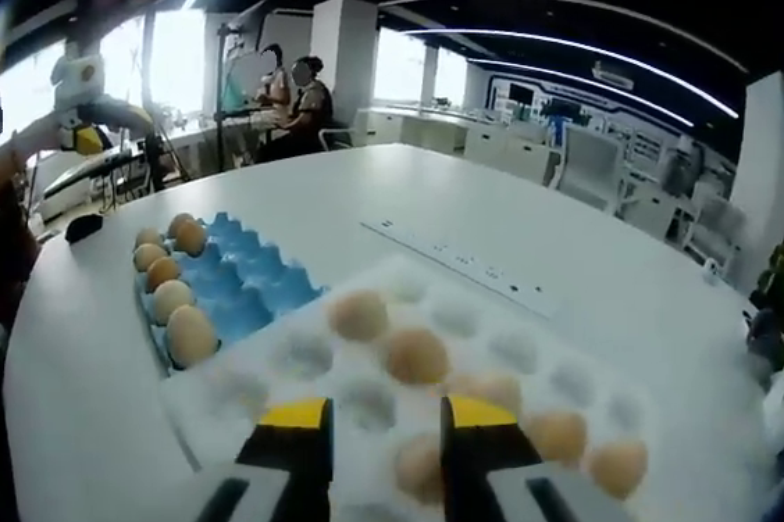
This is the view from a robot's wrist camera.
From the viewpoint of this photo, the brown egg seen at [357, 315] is 192 millimetres away.
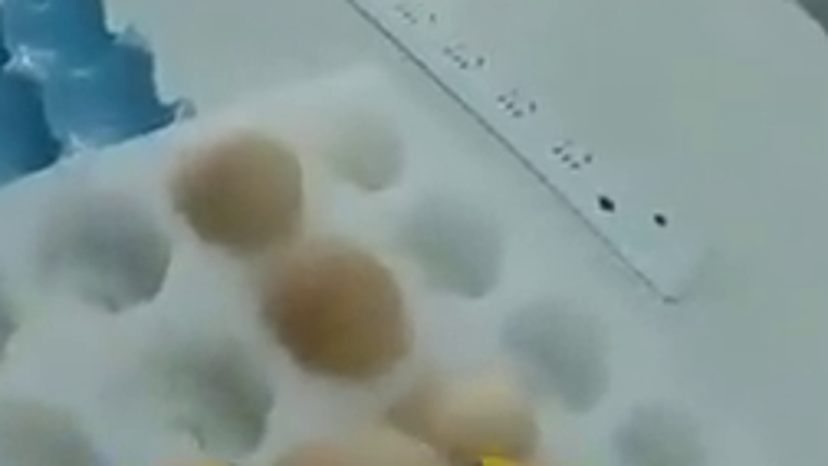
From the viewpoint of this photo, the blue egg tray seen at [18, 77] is 225 millimetres away.
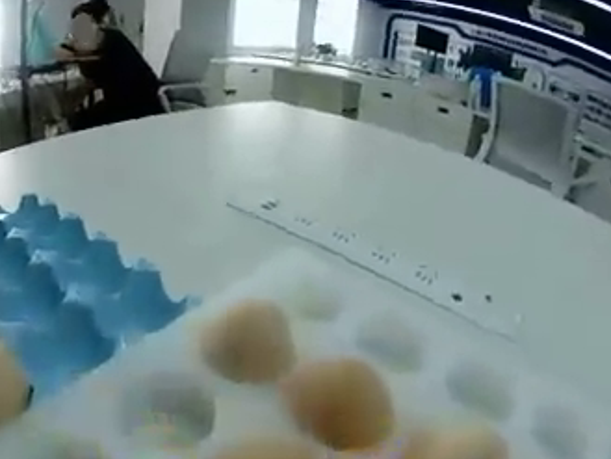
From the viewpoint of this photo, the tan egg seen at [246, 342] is 165 millimetres away.
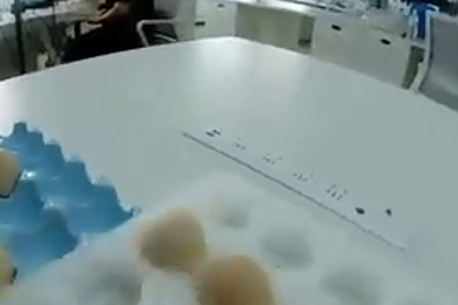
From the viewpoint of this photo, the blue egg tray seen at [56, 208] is 232 millimetres away.
